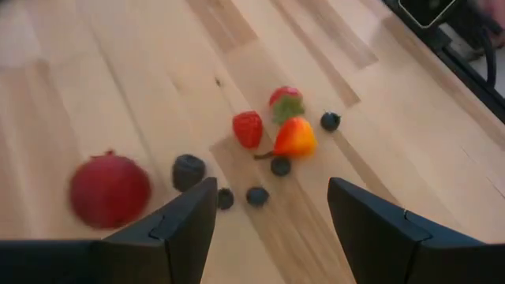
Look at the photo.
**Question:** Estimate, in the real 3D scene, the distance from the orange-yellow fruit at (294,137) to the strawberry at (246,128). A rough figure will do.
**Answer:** 4 cm

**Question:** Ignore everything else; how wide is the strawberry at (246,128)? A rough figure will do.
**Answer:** 2 cm

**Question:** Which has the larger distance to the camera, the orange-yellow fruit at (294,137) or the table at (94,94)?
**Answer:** The table

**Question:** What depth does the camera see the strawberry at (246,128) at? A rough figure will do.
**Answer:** 19 cm

